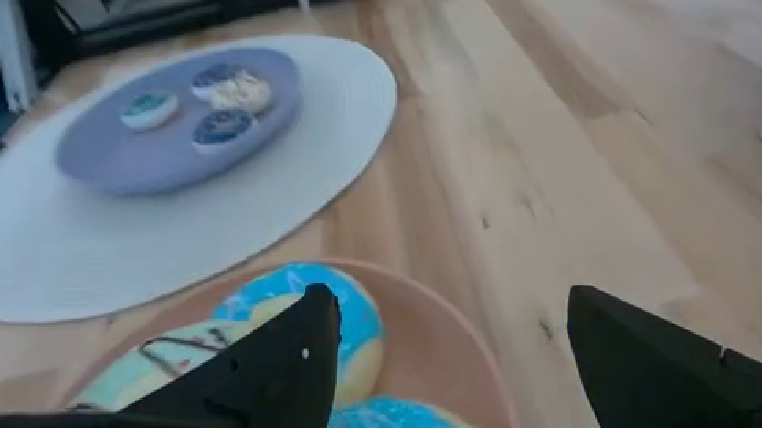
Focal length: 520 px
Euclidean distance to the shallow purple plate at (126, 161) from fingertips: 37 cm
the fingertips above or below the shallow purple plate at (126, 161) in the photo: below
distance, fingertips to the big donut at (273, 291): 13 cm
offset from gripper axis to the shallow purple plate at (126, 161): 23 cm left and 4 cm down
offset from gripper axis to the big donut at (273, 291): 7 cm left and 5 cm down
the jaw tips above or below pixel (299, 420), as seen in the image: above
